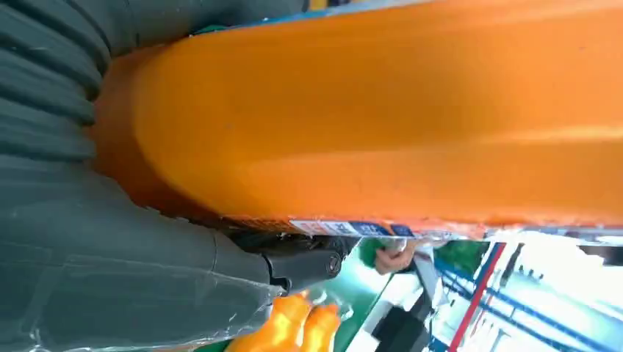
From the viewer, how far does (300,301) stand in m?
0.40

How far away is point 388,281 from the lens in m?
0.81

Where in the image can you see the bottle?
(383, 118)

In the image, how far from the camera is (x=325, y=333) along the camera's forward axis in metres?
0.48
